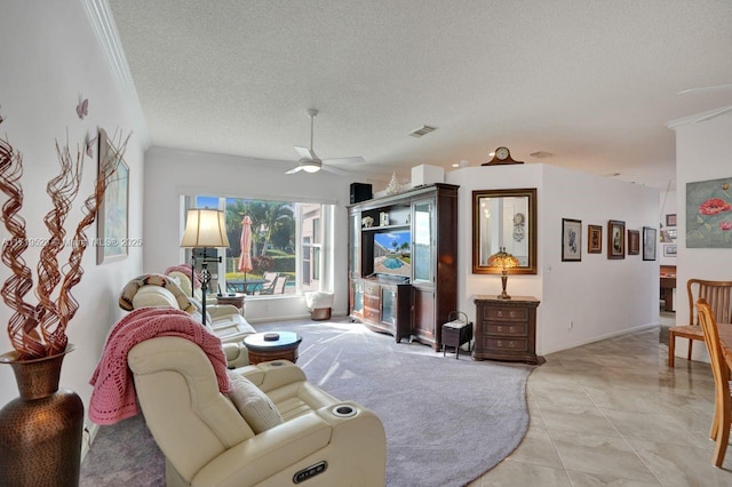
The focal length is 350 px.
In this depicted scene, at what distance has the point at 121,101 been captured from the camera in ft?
10.4

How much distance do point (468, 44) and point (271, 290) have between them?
5.11m

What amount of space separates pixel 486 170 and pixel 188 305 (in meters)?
3.75

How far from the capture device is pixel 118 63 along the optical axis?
2705 millimetres

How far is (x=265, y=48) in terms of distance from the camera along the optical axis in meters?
2.60

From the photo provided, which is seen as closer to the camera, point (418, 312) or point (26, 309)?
point (26, 309)

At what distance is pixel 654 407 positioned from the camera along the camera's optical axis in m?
2.84

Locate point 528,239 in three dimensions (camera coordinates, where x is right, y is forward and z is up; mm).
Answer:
(2024, 4312, 50)

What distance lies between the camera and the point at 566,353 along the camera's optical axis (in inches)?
170

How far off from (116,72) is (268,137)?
1973 millimetres

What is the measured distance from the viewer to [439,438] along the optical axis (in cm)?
237

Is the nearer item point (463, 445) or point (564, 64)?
point (463, 445)

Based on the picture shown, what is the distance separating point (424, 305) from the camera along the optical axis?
15.4ft

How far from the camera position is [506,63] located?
276 centimetres

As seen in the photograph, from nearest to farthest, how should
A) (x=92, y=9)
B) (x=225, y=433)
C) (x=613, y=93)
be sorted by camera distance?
(x=225, y=433) → (x=92, y=9) → (x=613, y=93)

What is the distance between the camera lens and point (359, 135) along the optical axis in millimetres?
4504

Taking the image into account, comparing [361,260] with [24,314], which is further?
[361,260]

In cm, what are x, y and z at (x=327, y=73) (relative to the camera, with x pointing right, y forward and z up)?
(-32, 294, 144)

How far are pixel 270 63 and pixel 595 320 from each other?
5154 mm

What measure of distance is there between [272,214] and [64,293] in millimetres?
5251

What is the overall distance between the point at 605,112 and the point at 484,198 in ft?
4.97

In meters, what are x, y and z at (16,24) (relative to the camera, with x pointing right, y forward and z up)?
(-1.35, 1.34, 0.85)

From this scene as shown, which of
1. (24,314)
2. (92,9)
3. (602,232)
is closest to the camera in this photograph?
(24,314)
